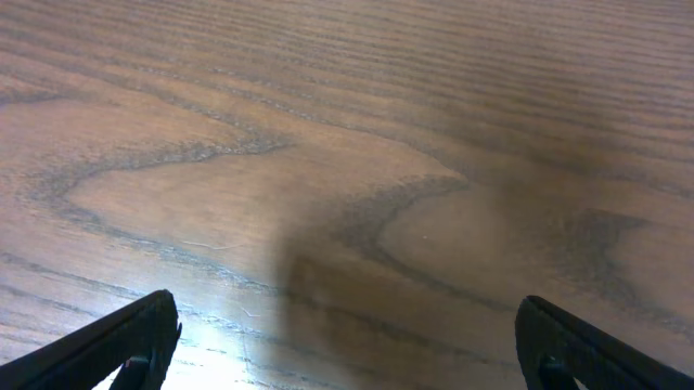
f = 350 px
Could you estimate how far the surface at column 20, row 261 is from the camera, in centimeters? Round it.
Maybe 15 centimeters.
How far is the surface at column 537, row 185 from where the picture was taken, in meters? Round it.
0.16 meters or so.
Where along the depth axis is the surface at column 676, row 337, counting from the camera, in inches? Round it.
Somewhere near 6 inches.
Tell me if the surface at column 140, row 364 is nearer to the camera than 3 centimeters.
Nope
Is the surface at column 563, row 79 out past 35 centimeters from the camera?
Nope
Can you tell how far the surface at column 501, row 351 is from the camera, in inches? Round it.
I'd estimate 5 inches.
